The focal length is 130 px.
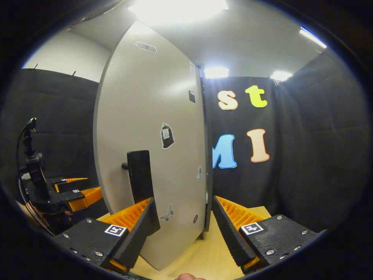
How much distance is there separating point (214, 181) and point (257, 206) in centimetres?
49.8

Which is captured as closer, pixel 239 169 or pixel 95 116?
pixel 95 116

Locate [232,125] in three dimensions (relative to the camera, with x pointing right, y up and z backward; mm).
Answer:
(388, 145, -997)

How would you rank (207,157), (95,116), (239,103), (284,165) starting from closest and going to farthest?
(95,116)
(207,157)
(284,165)
(239,103)

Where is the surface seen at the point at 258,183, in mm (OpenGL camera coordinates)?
(600, -400, -844)

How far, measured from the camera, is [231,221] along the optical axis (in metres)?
0.085

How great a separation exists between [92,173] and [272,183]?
160.5cm

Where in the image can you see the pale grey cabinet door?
(150, 136)

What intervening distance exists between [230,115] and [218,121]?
0.124 meters

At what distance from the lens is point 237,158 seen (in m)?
0.918

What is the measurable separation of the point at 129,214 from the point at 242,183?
0.977 meters

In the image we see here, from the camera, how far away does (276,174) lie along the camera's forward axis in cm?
82.3

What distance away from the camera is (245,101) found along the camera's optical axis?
40.75 inches

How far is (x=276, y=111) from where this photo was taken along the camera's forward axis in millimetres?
939

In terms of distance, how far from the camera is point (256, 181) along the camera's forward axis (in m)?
0.850

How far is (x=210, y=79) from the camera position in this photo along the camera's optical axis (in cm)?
120.3

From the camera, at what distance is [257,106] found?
3.259 ft

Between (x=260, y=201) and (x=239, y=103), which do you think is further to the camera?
(x=239, y=103)
